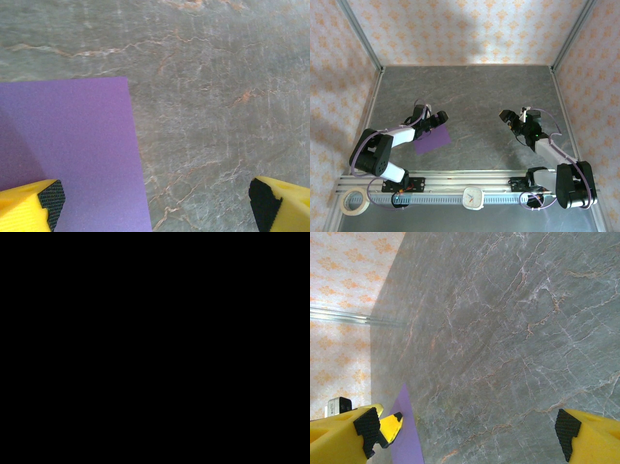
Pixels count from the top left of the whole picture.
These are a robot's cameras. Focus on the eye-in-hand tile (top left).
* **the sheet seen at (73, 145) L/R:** Left.
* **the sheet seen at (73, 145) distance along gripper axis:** 13 millimetres.
